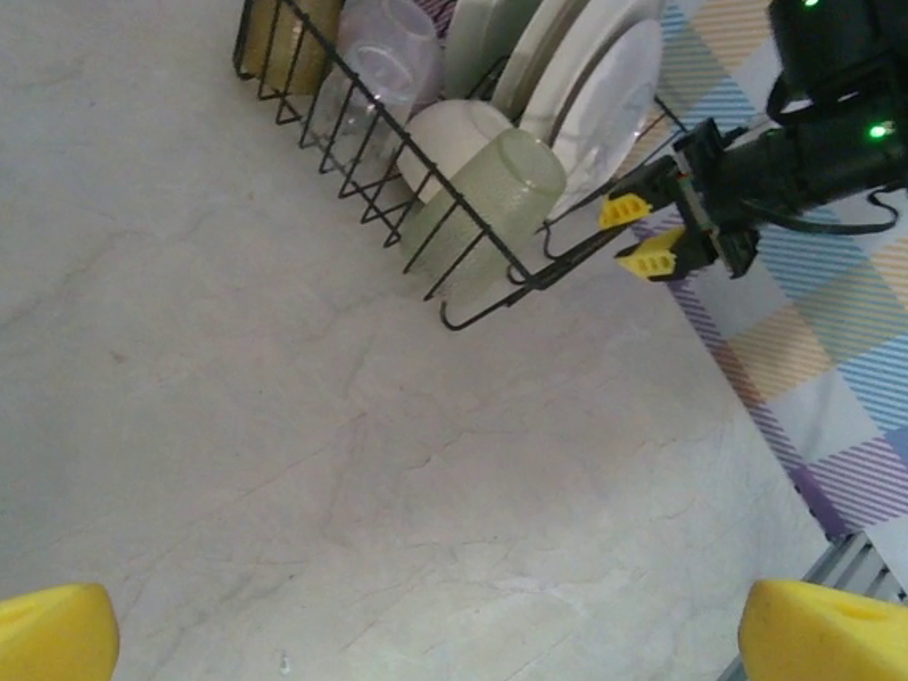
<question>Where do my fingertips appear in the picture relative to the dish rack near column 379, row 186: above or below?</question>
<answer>The fingertips appear below the dish rack near column 379, row 186 in the picture.</answer>
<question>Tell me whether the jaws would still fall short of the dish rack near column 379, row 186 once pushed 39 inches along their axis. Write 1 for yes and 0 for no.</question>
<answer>0</answer>
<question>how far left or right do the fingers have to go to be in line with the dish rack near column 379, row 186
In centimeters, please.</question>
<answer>Measured left/right from the fingertips, the dish rack near column 379, row 186 sits 3.2 centimeters to the left.</answer>
